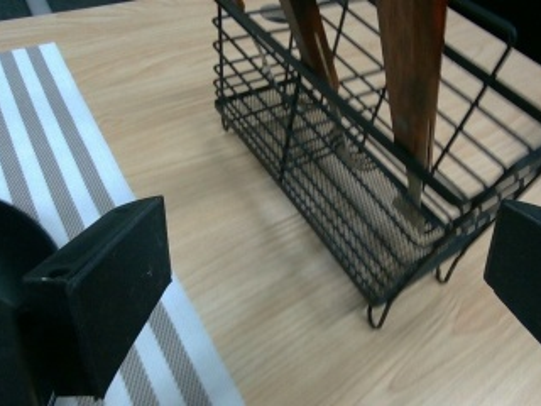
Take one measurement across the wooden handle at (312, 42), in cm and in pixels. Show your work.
True span ≈ 1.2 cm
Opposite edges: (299, 48), (325, 38)
Span in the image = √((325 − 299)² + (48 − 38)²) = 28 px
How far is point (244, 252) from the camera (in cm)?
24.9
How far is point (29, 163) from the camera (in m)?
0.27
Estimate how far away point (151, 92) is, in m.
0.33
